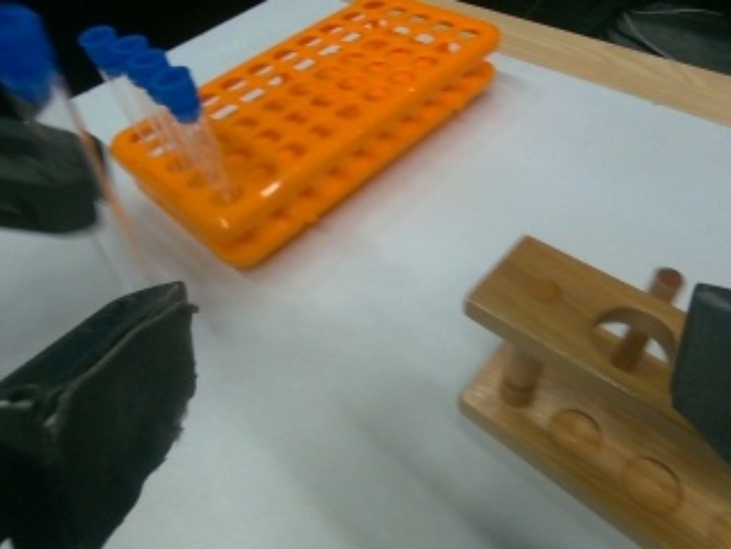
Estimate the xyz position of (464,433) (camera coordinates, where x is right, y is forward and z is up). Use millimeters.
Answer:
(43, 212, -68)

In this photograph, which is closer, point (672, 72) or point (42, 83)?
point (42, 83)

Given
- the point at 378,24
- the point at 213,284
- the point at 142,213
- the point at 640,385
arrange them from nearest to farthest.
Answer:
the point at 640,385 < the point at 213,284 < the point at 142,213 < the point at 378,24

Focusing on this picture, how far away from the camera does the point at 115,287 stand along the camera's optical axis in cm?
29.5

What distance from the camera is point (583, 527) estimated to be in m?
0.183

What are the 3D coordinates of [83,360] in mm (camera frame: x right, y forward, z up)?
(-36, 63, -11)

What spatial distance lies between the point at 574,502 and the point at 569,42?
401 mm

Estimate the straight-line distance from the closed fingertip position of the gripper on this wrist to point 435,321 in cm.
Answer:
14.0

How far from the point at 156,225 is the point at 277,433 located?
173 mm

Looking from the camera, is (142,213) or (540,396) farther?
(142,213)

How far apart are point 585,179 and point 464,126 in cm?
9.3

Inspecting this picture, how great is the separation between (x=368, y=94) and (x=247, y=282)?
5.38 inches

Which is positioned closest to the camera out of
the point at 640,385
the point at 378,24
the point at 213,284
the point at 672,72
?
the point at 640,385

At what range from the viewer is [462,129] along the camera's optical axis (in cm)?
34.6

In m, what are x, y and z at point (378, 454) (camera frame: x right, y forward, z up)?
(0.006, 0.212, -0.077)

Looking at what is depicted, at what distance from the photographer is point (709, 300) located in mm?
75

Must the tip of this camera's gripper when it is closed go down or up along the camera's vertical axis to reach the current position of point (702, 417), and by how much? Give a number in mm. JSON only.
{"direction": "down", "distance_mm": 17}

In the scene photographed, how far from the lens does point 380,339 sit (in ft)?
0.812

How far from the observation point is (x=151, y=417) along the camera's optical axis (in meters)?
0.074

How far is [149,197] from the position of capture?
34.0 centimetres

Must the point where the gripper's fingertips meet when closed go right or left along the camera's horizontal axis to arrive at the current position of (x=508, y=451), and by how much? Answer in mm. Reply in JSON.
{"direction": "right", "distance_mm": 47}

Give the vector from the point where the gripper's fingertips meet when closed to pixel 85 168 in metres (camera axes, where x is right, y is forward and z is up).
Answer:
(-0.103, 0.050, 0.041)

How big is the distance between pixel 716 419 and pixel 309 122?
25.8 cm

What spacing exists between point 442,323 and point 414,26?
22.6 centimetres

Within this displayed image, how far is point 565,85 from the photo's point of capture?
0.362 m

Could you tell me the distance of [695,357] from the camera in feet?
0.258

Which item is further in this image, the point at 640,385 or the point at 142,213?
the point at 142,213
